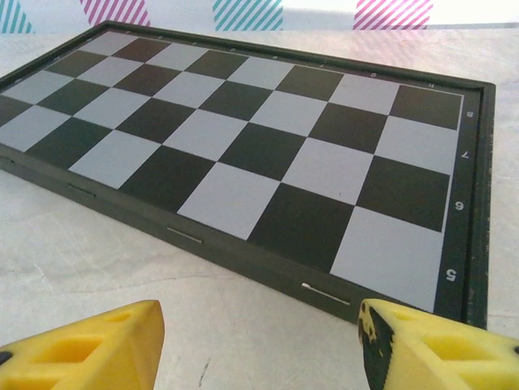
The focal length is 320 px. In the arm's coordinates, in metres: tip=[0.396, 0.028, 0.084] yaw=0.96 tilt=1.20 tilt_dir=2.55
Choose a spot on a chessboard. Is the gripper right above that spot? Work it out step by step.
Chessboard: pixel (243, 146)
Where the gripper would land: (267, 378)
Offset right in the image ≈ -0.010 m
Offset up in the image ≈ 0.114 m
Image right, in the arm's axes = (cos(yaw), sin(yaw)) = (cos(0.96), sin(0.96)) = (0.574, 0.819)
Image up, in the arm's axes = (-sin(yaw), cos(yaw)) = (-0.819, 0.574)
Move = offset right × image right + offset up × image up = -0.010 × (0.574, 0.819) + 0.114 × (-0.819, 0.574) = (-0.099, 0.057) m
Goal = tip + move = (0.396, 0.028) + (-0.099, 0.057) = (0.297, 0.085) m
Length of the move = √((-0.099)² + 0.057²) = 0.114 m
Lined up (within 0.02 m)? 0.114 ≥ 0.02, so no
